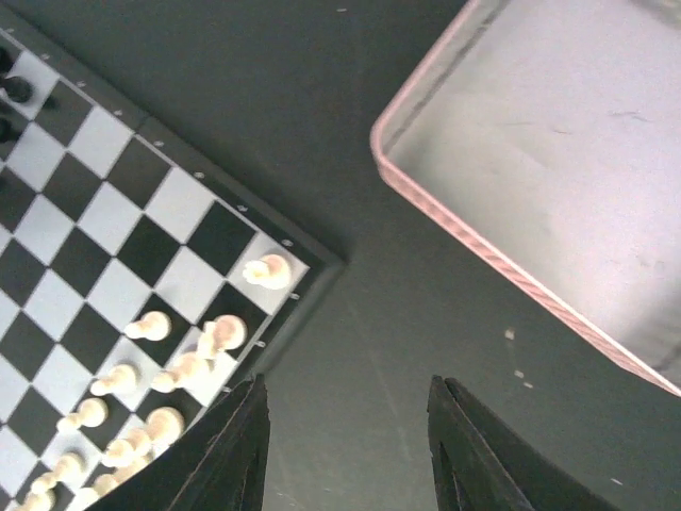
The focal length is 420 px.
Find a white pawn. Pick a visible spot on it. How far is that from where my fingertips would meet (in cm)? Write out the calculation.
Where the fingertips would meet: at (348, 401), depth ≈ 9.6 cm
White pawn: at (152, 327), depth ≈ 22.5 cm
Ahead = object depth − fingertip depth = 22.5 − 9.6 = 12.9 cm
Right of the fingertips ≈ -10.2 cm
Down from the fingertips ≈ 0.5 cm
Straight-line distance = √(ahead² + right² + down²) = √(12.9² + (-10.2)² + 0.5²) = 16.5 cm
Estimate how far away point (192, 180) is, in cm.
22.9
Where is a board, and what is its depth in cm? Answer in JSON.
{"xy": [123, 226], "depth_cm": 23.7}
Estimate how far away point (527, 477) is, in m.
0.054
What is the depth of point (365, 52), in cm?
22.9
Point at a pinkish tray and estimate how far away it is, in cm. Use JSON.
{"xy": [530, 135], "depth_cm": 21.0}
